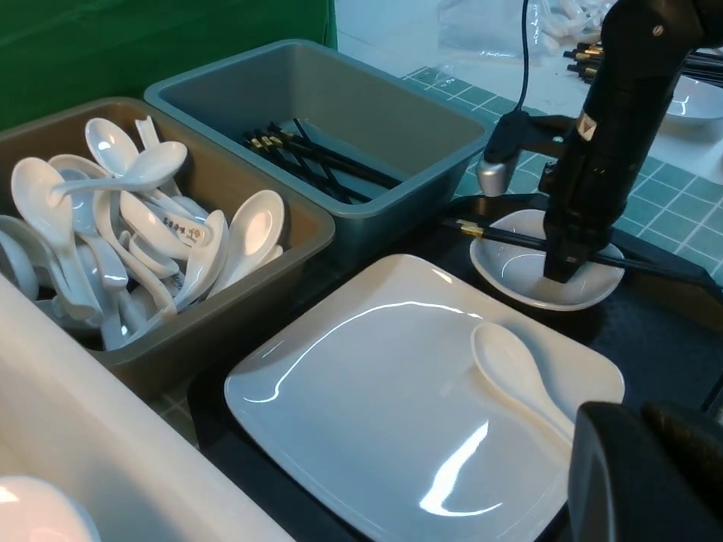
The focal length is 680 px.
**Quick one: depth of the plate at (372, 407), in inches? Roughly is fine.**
20 in

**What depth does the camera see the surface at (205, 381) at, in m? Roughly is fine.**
0.51 m

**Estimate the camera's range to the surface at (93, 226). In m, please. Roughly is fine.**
0.54 m

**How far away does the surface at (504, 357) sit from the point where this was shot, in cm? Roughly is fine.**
53 cm

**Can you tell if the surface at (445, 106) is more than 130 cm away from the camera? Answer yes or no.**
no

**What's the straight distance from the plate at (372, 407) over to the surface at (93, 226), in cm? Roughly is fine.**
26 cm

